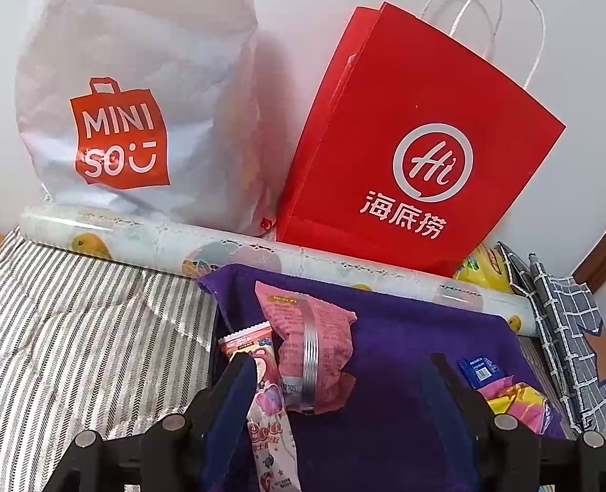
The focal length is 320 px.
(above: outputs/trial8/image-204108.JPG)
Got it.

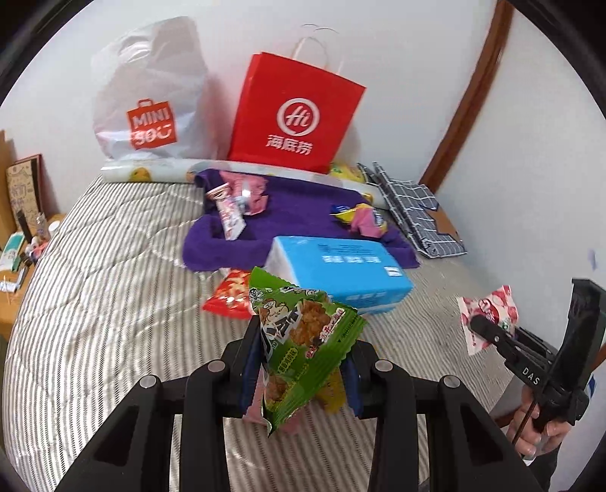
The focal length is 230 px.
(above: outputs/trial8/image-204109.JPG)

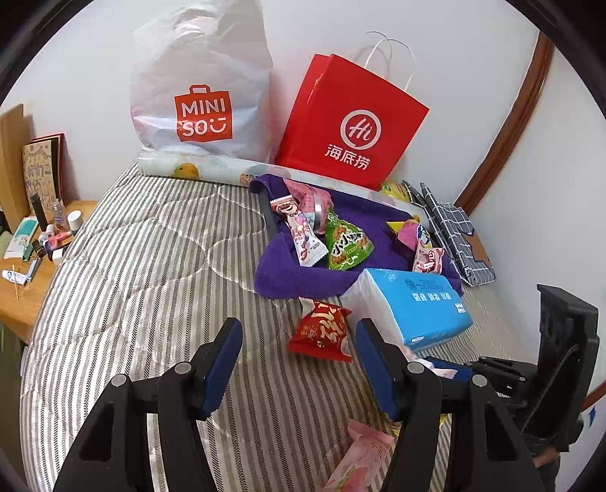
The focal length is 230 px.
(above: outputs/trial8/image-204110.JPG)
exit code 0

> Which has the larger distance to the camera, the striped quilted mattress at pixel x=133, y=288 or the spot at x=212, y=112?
spot at x=212, y=112
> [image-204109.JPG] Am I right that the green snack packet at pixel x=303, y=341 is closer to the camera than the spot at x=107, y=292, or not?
Yes.
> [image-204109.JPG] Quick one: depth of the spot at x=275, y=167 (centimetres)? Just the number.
42.8
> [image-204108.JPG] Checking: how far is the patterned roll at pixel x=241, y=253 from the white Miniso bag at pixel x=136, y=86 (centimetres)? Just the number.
15.7
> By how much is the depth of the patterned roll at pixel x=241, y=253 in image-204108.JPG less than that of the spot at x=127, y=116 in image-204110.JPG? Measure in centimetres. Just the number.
6.8
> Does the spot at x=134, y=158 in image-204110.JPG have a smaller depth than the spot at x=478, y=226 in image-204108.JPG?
No.
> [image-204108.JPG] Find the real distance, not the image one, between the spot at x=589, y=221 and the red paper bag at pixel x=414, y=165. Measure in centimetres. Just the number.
50.5
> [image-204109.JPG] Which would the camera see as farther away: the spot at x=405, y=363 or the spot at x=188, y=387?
spot at x=405, y=363
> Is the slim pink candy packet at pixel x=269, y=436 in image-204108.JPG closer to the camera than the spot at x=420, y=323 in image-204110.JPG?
Yes.
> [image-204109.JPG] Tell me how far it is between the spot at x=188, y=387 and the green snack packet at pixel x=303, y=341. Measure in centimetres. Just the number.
4.8
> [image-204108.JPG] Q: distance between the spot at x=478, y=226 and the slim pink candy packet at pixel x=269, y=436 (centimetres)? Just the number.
30.7
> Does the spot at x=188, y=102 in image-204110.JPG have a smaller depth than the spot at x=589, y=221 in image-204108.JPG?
Yes.
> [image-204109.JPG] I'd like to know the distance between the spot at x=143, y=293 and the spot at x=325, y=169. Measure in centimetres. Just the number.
45.4
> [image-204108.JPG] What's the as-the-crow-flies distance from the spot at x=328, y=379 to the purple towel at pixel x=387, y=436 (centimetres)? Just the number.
7.6
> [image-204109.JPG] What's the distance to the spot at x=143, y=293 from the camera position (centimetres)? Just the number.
19.9
